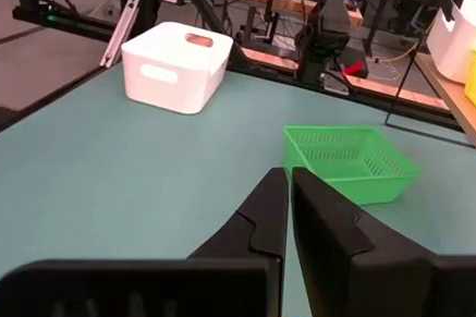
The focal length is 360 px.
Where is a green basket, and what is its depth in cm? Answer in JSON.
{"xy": [353, 157], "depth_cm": 52.8}
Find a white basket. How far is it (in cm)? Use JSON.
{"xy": [193, 70], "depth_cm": 51.2}
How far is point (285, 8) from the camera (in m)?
1.640
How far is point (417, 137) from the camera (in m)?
0.655
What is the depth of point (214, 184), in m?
0.428
